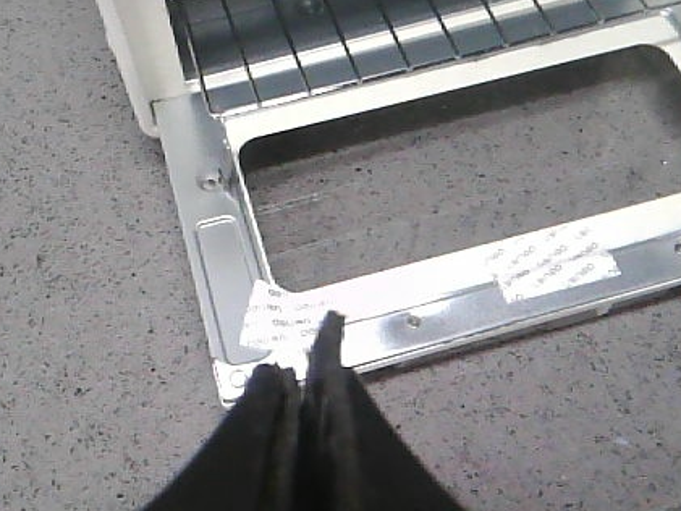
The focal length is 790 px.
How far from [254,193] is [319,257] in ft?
0.170

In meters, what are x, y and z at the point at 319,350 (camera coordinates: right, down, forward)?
(-0.004, 0.016, 0.136)

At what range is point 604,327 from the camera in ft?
1.168

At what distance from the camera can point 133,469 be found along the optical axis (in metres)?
0.326

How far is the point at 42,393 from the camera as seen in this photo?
1.131 feet

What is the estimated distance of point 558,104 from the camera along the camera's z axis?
42.7cm

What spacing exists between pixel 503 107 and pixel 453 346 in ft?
0.530

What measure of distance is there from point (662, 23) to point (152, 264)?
0.280 m

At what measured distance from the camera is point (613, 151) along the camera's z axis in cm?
40.9

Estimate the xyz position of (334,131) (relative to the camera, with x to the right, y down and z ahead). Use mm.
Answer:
(-3, -66, 422)

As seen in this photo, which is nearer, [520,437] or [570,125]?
[520,437]

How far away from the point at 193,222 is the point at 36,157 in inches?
4.99

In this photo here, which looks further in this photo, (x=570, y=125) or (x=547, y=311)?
(x=570, y=125)

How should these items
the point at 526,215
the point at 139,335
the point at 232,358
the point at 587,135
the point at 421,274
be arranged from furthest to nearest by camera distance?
the point at 587,135 > the point at 526,215 > the point at 139,335 > the point at 421,274 > the point at 232,358

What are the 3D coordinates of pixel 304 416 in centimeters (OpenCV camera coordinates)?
(-0.5, 2.4, 11.7)

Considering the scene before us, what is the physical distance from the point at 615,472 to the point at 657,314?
0.077 m

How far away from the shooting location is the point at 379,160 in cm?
41.0

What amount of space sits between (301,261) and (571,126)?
160mm

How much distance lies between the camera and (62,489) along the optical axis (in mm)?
322

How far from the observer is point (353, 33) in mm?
400

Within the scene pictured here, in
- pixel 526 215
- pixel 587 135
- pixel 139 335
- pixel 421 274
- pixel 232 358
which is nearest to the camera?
pixel 232 358

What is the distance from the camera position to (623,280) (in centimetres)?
33.1

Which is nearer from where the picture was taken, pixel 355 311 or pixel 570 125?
pixel 355 311
